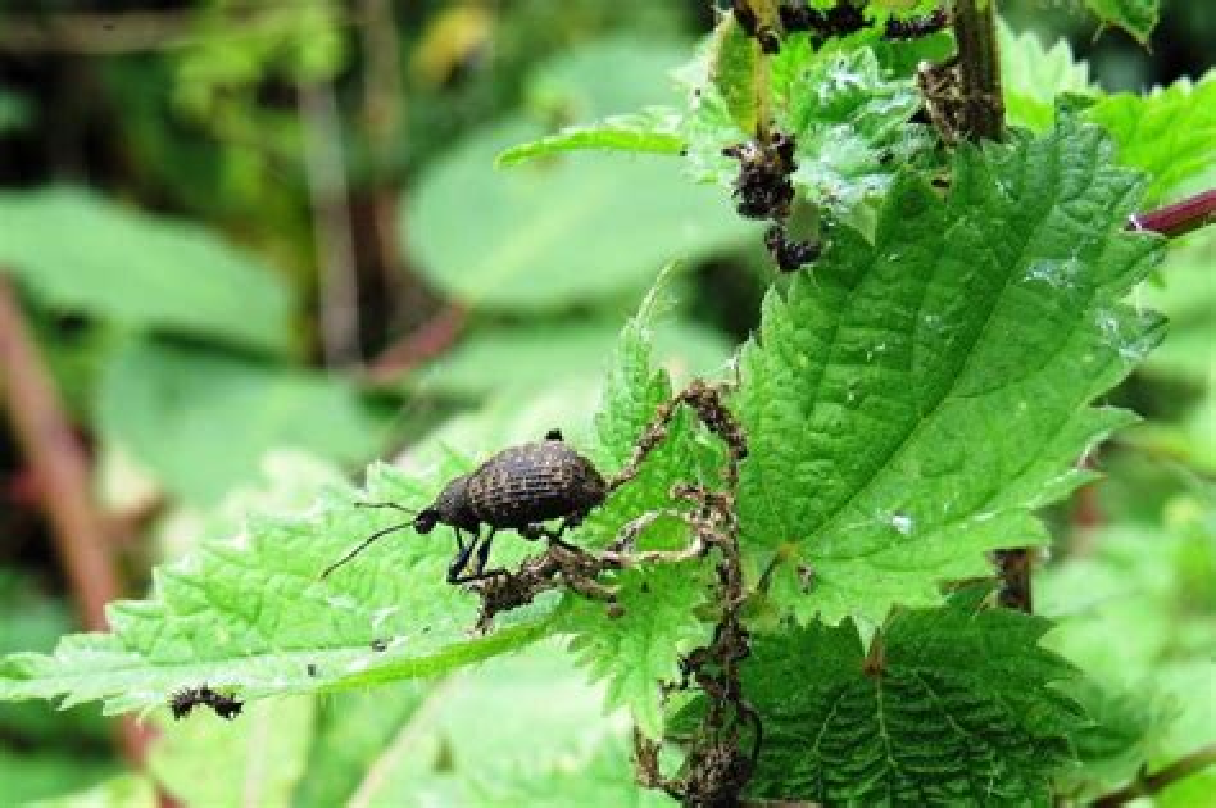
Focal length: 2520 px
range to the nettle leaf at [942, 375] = 15 cm.
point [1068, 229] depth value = 15 cm.
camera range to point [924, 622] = 15 cm.
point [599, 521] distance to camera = 15 cm.
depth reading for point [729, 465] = 15 cm.
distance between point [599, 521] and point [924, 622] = 2 cm.
